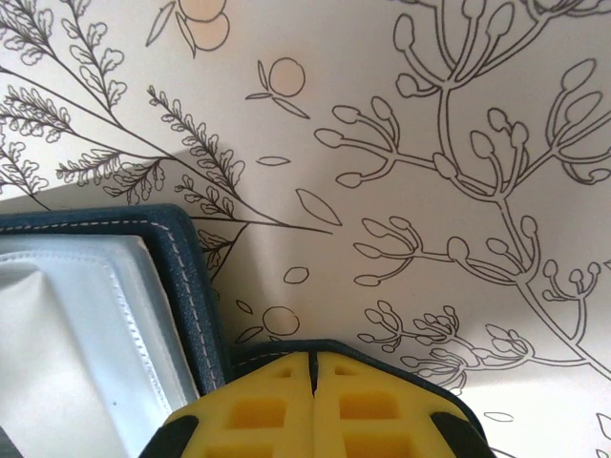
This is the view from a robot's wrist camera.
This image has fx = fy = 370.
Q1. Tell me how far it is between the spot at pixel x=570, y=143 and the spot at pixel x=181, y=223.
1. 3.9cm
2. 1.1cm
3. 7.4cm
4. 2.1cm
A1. 3

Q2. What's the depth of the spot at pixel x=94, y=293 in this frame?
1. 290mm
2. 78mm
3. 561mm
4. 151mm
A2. 2

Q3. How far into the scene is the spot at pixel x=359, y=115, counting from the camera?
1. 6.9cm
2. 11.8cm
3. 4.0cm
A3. 1

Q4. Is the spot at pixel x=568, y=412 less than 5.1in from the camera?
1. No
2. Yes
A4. 2

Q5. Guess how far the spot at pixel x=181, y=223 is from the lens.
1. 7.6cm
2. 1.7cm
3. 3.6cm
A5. 1

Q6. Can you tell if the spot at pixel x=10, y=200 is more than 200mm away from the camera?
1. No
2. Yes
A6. 1

